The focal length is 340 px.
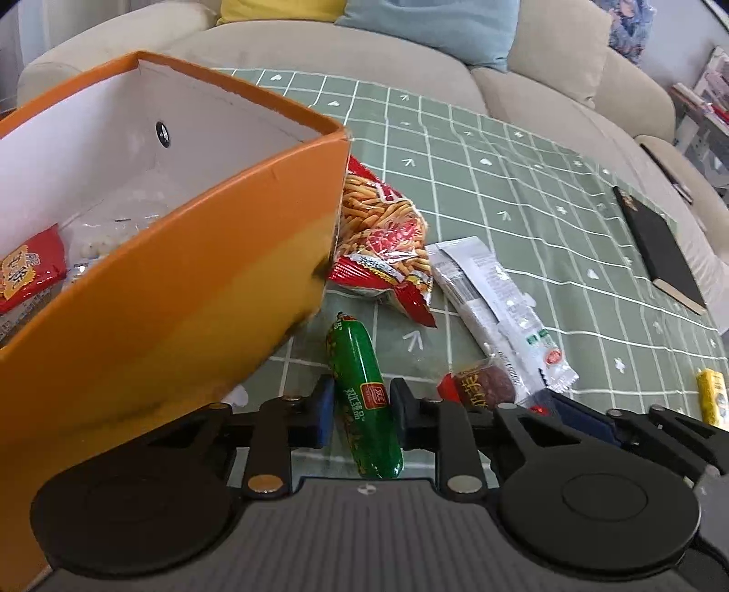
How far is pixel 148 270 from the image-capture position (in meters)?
0.07

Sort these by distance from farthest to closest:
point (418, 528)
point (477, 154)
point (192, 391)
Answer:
point (477, 154), point (192, 391), point (418, 528)

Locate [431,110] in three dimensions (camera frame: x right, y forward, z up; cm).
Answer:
(9.1, 41.6, 27.2)

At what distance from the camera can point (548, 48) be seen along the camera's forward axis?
0.64 meters

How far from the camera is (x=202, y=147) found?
0.18 meters

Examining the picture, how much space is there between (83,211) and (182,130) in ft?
0.39

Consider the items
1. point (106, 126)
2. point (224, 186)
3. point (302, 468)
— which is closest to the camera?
point (224, 186)

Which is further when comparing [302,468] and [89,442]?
[302,468]

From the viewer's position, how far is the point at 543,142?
447 mm

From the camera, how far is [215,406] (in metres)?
0.09

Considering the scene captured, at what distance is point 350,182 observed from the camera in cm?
18.7

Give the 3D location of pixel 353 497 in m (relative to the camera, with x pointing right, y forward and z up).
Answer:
(-0.002, 0.057, -0.037)

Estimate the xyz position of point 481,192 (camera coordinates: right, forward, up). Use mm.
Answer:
(114, 310, 110)

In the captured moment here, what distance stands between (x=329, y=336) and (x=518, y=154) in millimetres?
390

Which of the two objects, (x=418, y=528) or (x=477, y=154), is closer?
(x=418, y=528)

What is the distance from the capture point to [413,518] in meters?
0.05

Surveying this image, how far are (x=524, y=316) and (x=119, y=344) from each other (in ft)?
0.74

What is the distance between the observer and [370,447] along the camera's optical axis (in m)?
0.12

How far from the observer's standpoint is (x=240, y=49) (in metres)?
0.45

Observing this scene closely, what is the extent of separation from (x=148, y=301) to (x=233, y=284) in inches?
1.36

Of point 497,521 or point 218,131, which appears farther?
point 218,131

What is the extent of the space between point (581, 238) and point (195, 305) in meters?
0.36

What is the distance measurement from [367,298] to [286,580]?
0.18 m
